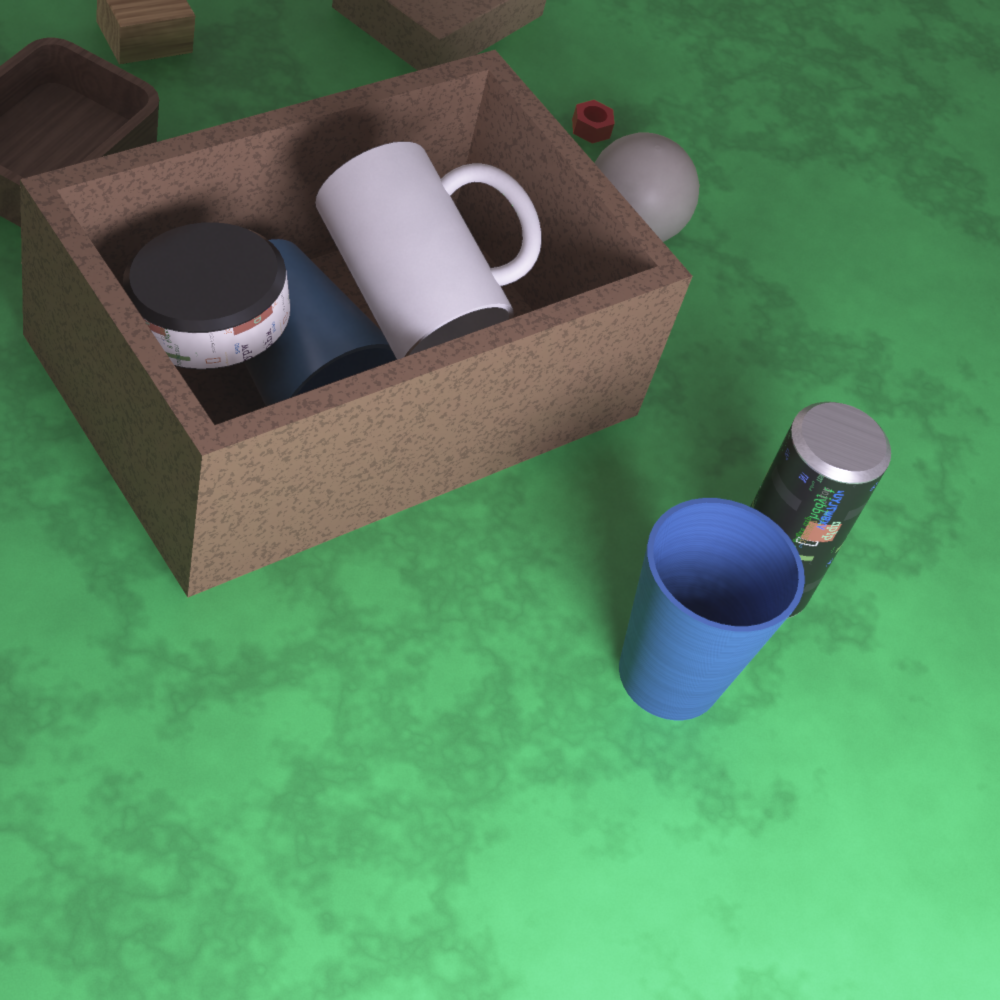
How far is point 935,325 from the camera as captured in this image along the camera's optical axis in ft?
3.873

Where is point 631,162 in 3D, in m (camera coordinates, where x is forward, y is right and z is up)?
(1.119, 0.082, 0.209)

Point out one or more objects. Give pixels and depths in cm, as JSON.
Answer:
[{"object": "ball", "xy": [653, 180], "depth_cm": 111.6}, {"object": "can", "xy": [823, 483], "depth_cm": 90.9}]

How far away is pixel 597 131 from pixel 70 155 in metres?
0.348

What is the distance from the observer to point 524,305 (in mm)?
1115

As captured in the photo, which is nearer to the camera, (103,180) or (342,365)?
(103,180)

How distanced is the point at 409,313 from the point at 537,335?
0.068 metres

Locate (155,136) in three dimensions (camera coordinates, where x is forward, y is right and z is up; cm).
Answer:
(113.2, -21.6, 22.8)

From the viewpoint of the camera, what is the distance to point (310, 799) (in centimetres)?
88.6

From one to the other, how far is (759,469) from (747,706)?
168mm

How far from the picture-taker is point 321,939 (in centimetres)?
84.4

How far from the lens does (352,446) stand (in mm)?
921

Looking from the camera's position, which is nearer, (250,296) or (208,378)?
(250,296)

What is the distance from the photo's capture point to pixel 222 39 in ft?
3.985

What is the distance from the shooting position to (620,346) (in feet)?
3.292

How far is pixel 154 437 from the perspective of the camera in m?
0.898

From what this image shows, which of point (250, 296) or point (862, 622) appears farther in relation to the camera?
point (862, 622)

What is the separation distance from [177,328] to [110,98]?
28.9 centimetres
